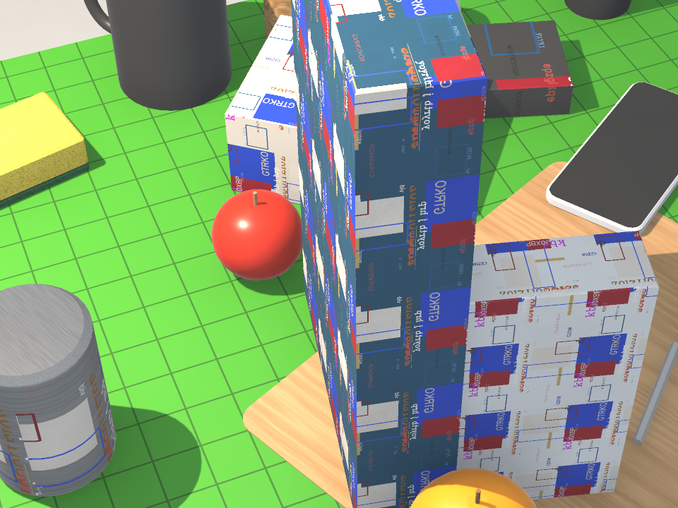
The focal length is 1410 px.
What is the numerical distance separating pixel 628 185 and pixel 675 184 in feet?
0.113

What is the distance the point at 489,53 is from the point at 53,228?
1.143 feet

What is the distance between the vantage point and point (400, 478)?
0.774 metres

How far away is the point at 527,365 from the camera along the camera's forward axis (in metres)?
0.725

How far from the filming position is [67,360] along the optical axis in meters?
0.754

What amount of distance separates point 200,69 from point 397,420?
1.324 ft

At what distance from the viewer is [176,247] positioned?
963 millimetres

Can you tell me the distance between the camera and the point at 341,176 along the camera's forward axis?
65.2 cm

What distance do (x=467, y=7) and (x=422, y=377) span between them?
1.680 feet

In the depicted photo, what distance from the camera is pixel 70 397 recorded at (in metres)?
0.768

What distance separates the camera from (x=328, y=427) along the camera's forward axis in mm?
854

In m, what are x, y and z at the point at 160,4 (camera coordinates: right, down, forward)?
(-0.126, -0.176, 0.993)

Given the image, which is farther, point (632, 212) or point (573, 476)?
point (632, 212)

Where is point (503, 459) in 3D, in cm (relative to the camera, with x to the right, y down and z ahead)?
(9.2, 11.4, 78.3)

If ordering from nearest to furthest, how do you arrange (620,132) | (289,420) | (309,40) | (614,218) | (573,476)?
(309,40) → (573,476) → (289,420) → (614,218) → (620,132)

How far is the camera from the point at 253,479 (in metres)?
0.830

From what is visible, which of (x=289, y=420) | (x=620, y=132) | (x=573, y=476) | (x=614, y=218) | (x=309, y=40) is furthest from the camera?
(x=620, y=132)

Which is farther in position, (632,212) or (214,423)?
(632,212)

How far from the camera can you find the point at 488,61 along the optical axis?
41.48 inches

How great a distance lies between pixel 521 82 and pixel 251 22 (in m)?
0.236

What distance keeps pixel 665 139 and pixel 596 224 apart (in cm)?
9.8

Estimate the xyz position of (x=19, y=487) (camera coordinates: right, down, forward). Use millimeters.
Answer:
(-185, 135, 817)

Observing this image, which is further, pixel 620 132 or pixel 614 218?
pixel 620 132
